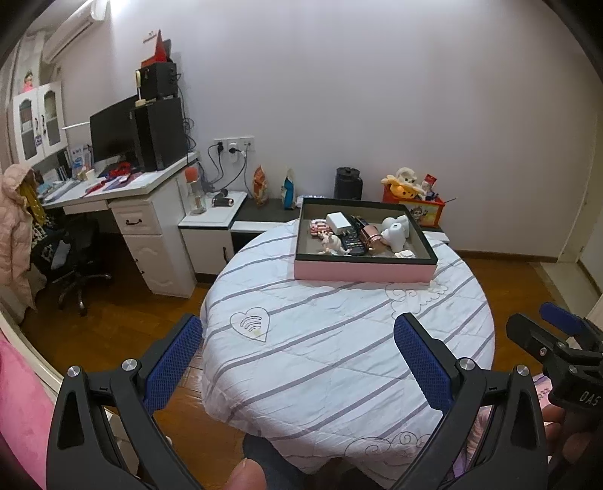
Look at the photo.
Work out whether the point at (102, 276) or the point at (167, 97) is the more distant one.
The point at (102, 276).
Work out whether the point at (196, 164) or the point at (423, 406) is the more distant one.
The point at (196, 164).
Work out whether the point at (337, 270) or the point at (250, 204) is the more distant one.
The point at (250, 204).
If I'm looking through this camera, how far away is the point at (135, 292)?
4.2ft.
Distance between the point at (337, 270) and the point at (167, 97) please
4.0ft.
